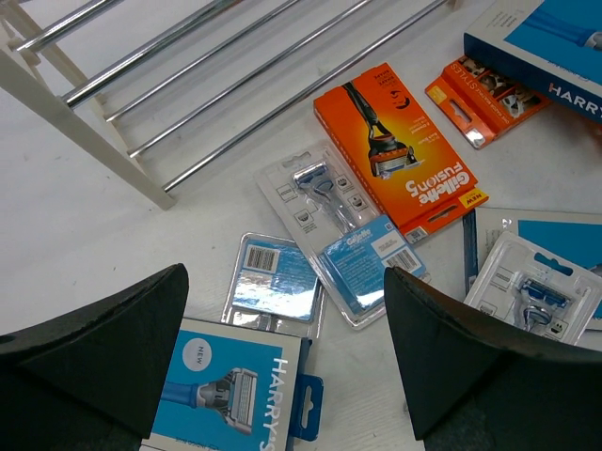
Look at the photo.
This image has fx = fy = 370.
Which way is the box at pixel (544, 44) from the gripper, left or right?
right
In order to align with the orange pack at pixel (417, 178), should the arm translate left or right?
right
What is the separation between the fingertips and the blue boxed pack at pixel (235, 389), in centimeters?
~21.0 centimeters
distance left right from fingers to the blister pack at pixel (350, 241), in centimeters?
right: 5.3 centimeters
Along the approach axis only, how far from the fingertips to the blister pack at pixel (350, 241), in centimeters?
~13.9 centimeters
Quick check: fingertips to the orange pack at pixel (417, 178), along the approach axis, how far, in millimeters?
~207 millimeters
